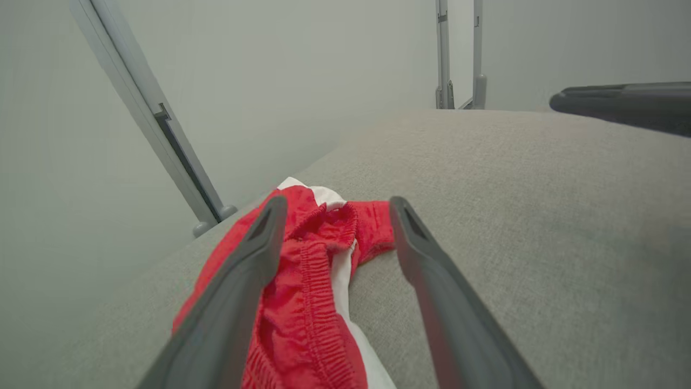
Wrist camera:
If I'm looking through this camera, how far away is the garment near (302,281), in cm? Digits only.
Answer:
15.2
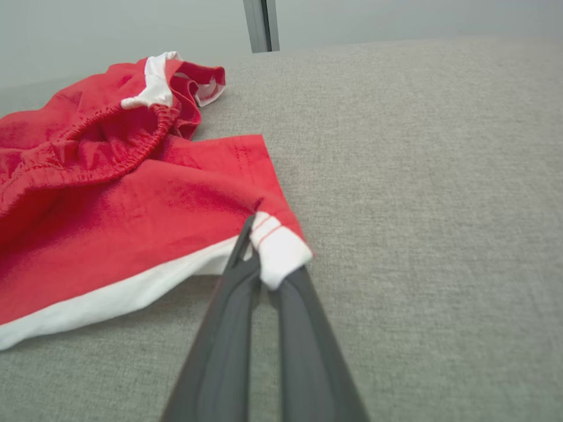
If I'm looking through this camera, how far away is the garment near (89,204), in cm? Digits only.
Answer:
15.9
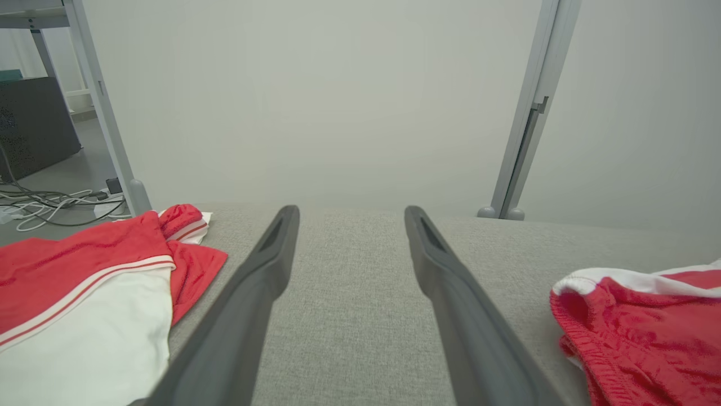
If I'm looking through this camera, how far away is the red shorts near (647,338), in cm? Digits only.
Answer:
17.6
